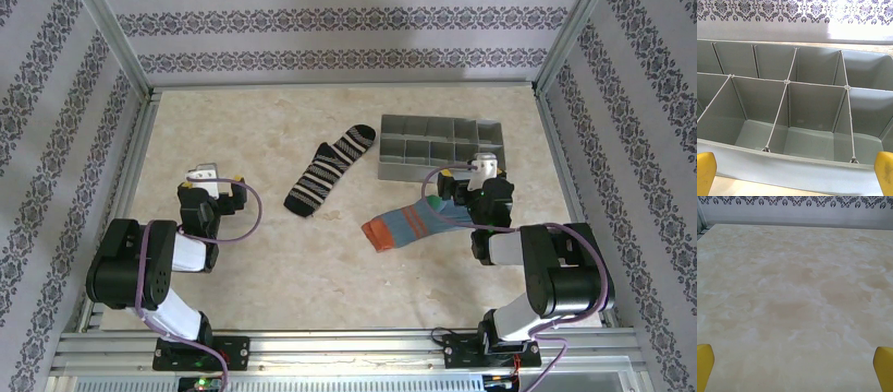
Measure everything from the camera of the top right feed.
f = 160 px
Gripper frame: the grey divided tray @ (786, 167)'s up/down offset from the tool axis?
down 0.023m
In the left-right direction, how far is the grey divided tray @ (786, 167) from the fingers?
left 0.006m
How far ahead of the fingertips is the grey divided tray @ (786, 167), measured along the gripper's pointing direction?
0.015m
